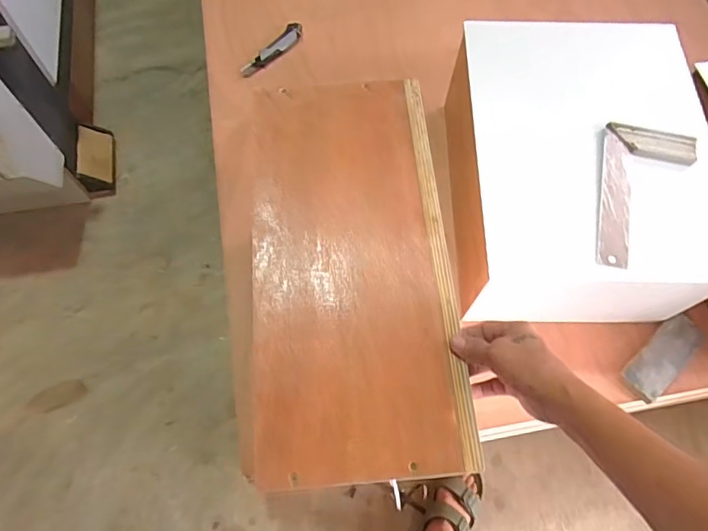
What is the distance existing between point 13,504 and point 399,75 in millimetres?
1349

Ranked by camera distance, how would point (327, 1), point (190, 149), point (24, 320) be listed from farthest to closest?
point (190, 149) → point (24, 320) → point (327, 1)

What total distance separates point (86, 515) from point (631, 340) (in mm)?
1251

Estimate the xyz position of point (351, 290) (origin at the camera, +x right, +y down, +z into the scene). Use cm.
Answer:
(-0.3, 2.7, 56.1)

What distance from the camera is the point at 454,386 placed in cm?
52.1

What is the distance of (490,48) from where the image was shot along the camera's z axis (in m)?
0.882

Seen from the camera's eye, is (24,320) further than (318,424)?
Yes

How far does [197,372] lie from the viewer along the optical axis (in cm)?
134.1

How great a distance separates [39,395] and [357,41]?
118.5 cm

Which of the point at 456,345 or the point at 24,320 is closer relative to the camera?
the point at 456,345

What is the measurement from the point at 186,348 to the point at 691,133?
1.206 meters

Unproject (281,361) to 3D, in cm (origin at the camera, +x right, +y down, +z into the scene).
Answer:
(-7.4, 9.8, 52.5)

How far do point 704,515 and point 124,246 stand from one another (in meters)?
1.445

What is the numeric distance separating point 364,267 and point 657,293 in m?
0.473

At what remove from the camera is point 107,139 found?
1.494 metres

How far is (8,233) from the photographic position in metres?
1.490

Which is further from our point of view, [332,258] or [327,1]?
[327,1]

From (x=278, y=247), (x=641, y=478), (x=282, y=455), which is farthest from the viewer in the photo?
(x=278, y=247)

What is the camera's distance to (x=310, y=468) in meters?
0.493

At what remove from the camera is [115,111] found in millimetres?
1571

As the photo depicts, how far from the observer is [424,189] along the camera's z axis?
2.006 feet

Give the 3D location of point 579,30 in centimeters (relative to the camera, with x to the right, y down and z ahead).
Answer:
(39.8, -41.4, 90.7)

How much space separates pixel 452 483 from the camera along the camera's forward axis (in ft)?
3.821
